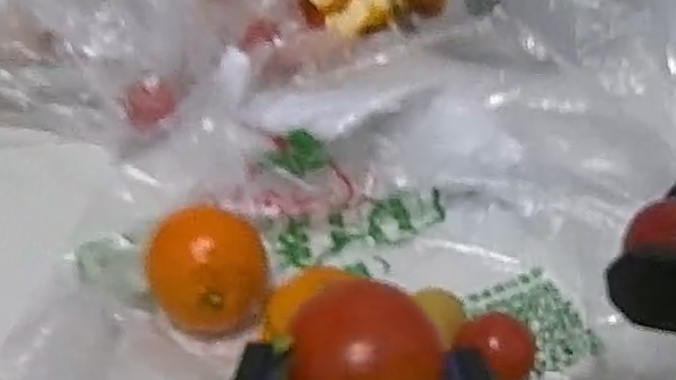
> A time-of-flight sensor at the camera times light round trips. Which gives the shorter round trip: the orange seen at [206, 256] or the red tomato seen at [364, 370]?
the red tomato
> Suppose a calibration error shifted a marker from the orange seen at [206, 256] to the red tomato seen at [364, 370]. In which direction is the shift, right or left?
right
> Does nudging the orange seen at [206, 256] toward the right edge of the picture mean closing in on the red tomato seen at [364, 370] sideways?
yes
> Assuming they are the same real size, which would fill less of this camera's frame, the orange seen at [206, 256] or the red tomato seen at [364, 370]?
the orange
